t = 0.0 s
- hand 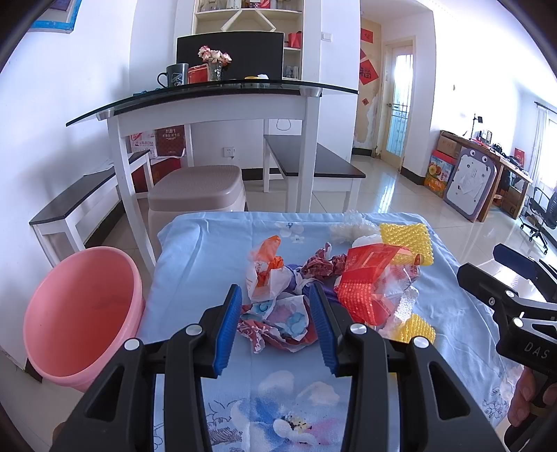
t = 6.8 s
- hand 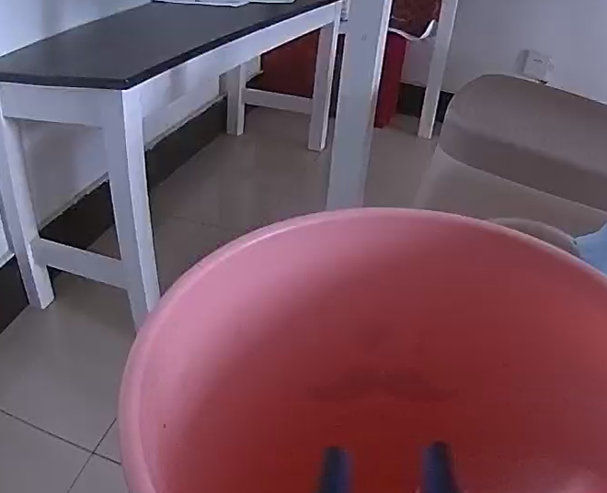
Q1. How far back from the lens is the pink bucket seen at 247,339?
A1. about 259 millimeters

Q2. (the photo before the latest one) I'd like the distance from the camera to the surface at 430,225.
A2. about 1423 millimeters

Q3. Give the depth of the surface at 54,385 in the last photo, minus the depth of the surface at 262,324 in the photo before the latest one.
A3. 641 millimeters

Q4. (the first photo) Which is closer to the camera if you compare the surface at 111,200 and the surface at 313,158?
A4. the surface at 313,158

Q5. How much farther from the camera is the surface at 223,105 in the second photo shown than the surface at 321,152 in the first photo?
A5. 626 millimeters

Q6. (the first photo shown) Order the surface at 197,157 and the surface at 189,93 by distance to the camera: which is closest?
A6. the surface at 189,93

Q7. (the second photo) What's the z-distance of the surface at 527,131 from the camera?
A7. about 547 millimeters

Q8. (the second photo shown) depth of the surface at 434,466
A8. about 103 millimeters

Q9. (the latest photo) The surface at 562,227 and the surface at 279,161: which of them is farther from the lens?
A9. the surface at 279,161

